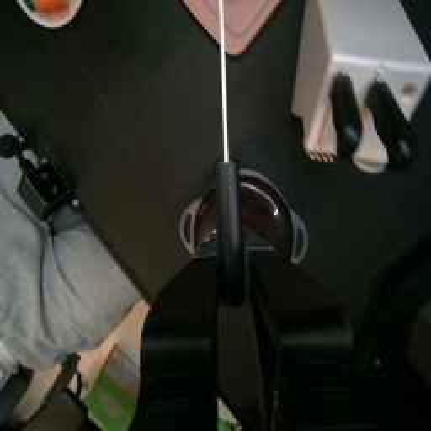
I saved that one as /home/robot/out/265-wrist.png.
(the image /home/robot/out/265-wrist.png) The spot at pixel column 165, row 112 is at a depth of 34 cm.
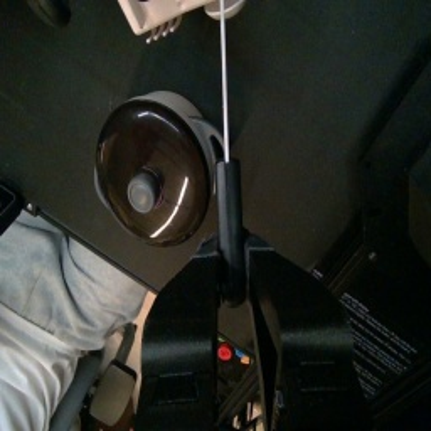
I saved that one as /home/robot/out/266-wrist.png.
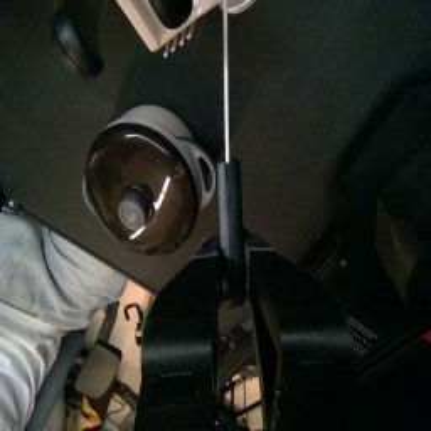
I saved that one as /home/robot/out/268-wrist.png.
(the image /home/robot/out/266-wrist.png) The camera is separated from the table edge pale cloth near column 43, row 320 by 65 cm.
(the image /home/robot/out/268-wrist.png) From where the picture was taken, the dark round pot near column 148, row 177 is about 24 cm away.
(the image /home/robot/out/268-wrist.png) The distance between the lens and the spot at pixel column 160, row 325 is 7 cm.
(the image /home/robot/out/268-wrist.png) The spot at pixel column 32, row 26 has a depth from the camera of 26 cm.
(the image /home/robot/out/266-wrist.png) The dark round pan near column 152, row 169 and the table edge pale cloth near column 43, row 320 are 60 cm apart.
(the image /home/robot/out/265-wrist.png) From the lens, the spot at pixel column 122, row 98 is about 34 cm away.
